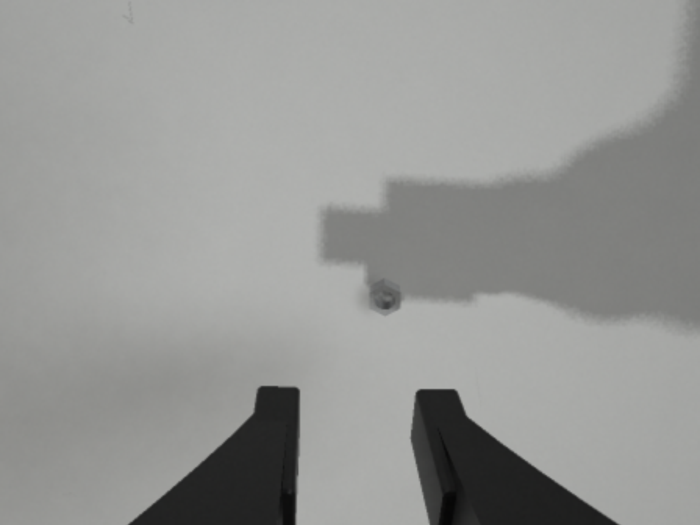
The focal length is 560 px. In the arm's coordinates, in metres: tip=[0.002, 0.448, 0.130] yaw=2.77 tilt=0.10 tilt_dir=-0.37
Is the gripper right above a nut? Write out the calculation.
Nut: pixel (388, 305)
Spot straight below the gripper: (362, 287)
Gap right in the image ~ 0.008 m
Gap up in the image ~ -0.004 m
Image right, in the arm's axes = (cos(yaw), sin(yaw)) = (cos(2.77), sin(2.77)) = (-0.932, 0.363)
Image up, in the arm's axes = (-sin(yaw), cos(yaw)) = (-0.363, -0.932)
Move = gap right * image right + gap up * image up = 0.008 * (-0.932, 0.363) + (-0.004) * (-0.363, -0.932) = (-0.006, 0.007) m
New position = tip + move = (0.002, 0.448) + (-0.006, 0.007) = (-0.004, 0.455) m
Length of the move = sqrt((-0.006)**2 + 0.007**2) = 0.009 m
Lined up (within 0.02 m)? 0.009 < 0.02, so yes
